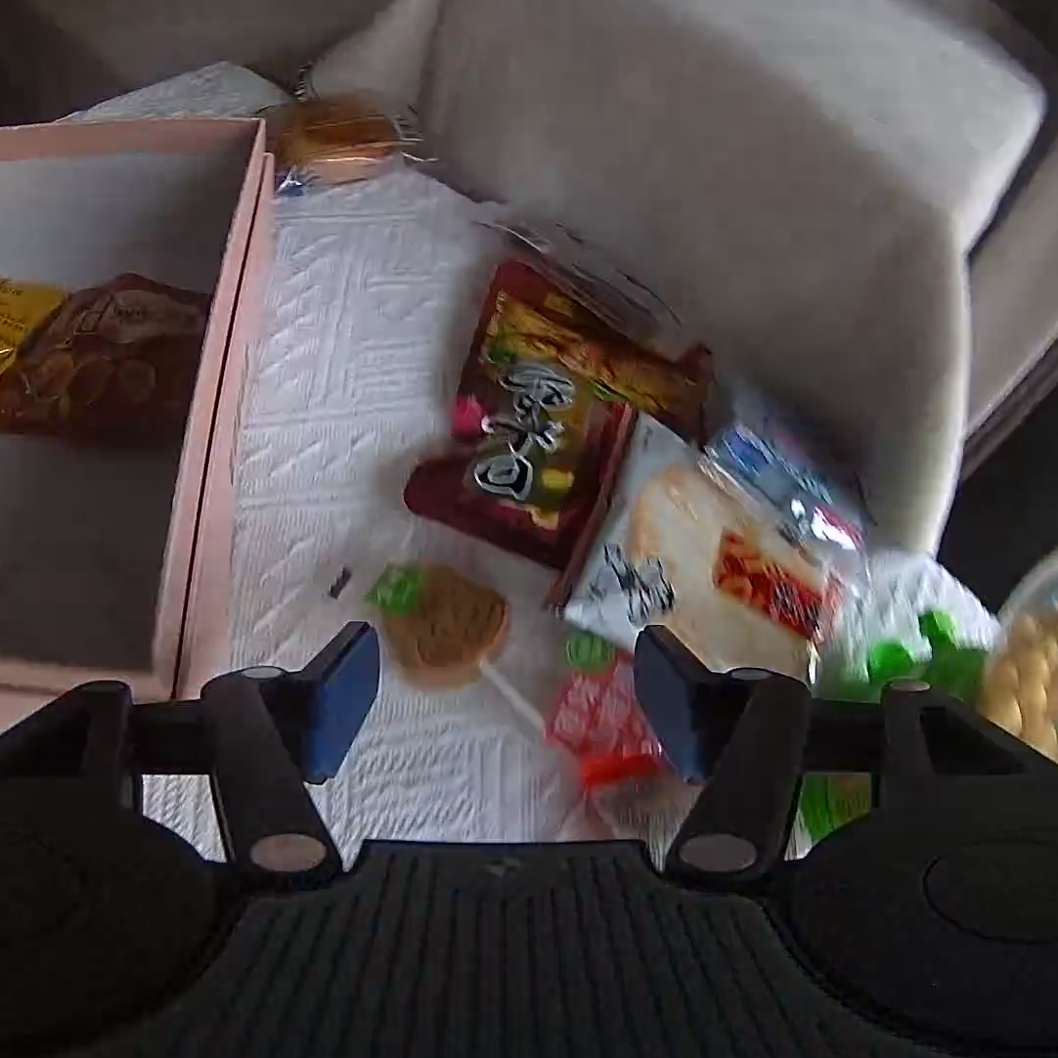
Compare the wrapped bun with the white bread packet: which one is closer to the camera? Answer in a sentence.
Comparing the wrapped bun and the white bread packet, the smaller distance from the camera belongs to the white bread packet.
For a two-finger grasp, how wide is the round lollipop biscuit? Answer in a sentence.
The span of the round lollipop biscuit from edge to edge is 4.0 centimetres.
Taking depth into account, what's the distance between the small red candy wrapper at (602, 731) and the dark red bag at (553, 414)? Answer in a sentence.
In the real scene, the small red candy wrapper and the dark red bag are separated by 10.4 centimetres, point to point.
